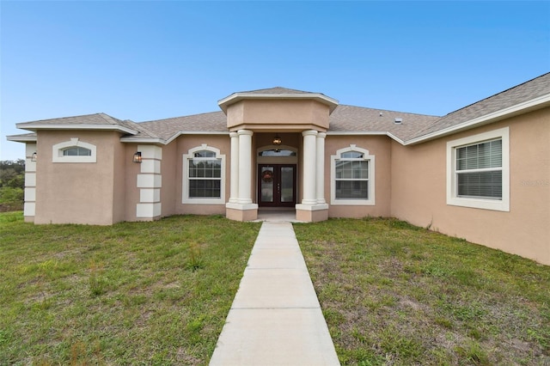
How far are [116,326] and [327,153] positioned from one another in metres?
8.90

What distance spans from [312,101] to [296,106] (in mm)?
584

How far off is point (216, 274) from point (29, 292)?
2.55 metres

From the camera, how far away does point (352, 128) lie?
10.1m

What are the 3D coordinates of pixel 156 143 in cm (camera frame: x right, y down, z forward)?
(-439, -145, 882)

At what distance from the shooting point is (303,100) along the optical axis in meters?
8.62

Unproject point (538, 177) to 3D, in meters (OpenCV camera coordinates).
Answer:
(5.21, -0.11, 4.70)

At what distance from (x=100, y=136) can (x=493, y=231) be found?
38.4 feet

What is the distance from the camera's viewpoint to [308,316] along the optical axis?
2746 mm

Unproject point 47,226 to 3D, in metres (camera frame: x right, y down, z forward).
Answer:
(-7.47, 1.43, 7.81)

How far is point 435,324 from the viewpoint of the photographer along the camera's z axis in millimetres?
2639

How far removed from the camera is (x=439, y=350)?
2.23 m

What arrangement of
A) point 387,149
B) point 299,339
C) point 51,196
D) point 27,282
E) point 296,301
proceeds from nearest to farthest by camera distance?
point 299,339 → point 296,301 → point 27,282 → point 51,196 → point 387,149

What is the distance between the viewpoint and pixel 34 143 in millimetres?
9008

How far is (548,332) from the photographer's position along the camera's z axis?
8.14 feet

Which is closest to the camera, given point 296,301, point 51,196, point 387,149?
point 296,301

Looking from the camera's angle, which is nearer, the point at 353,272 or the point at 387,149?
the point at 353,272

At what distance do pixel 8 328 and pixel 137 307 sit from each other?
1190 millimetres

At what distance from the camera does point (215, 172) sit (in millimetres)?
10383

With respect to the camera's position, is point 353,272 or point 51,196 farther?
point 51,196

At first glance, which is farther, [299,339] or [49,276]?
[49,276]

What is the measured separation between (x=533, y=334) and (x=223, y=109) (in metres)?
9.87

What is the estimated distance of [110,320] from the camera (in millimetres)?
2684
